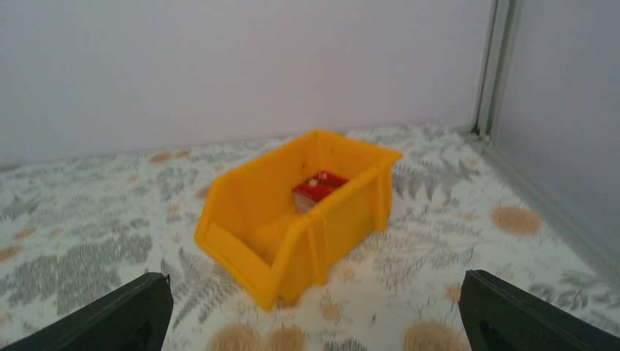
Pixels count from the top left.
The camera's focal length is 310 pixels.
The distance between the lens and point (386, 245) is 30.6 cm.
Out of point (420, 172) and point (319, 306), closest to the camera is point (319, 306).
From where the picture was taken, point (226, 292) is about 27.9 cm away.
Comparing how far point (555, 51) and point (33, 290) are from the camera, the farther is point (555, 51).
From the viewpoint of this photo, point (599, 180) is 32.4 cm away.
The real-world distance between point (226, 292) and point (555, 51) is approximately 45.3 cm.
